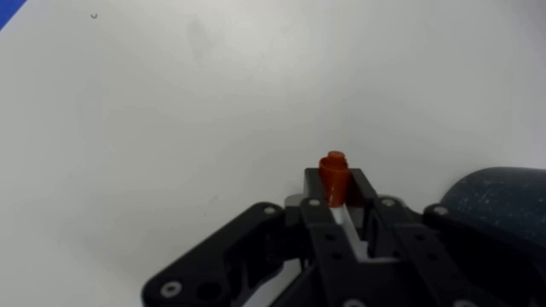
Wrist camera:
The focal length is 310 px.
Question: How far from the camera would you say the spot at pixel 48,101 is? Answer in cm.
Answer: 19cm.

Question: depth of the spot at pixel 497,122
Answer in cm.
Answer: 22cm.

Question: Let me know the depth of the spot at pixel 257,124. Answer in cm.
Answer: 20cm.

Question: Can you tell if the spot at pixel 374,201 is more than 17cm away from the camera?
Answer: No.

